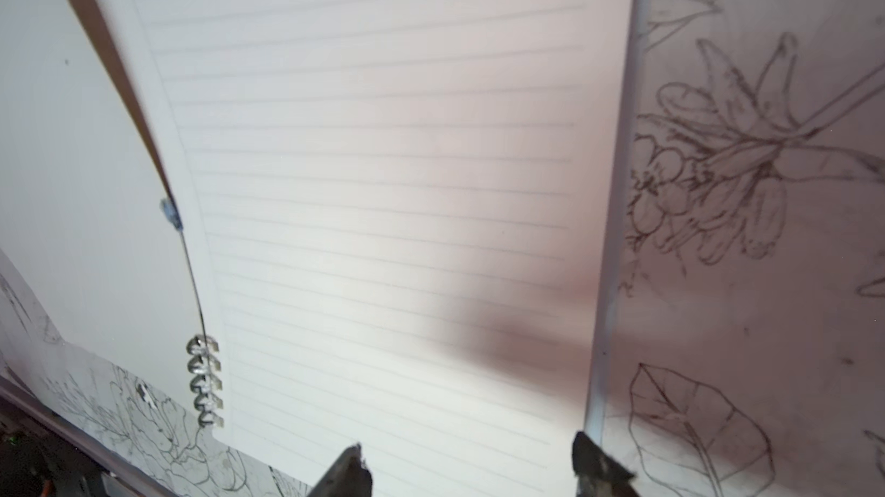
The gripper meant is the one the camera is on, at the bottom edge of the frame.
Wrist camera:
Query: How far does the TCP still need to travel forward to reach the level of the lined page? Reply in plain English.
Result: 0.063 m from the fingertips.
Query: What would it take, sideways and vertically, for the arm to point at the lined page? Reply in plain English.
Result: 0.030 m left and 0.080 m up should do it.
